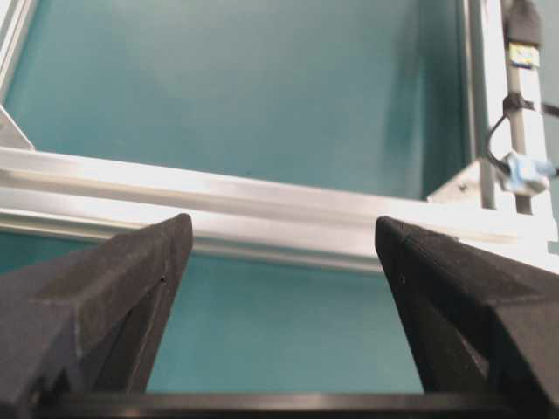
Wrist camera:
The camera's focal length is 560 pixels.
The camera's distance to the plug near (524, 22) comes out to 29.4 centimeters.
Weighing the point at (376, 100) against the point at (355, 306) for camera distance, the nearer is the point at (355, 306).
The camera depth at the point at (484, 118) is 29.3 centimeters.
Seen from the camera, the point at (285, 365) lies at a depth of 25.0 centimeters.
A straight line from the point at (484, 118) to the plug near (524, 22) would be 5.6 centimeters long.
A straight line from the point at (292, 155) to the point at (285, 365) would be 10.6 centimeters long.
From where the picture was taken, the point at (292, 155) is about 29.1 centimeters away.
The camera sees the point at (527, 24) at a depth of 29.3 centimeters.
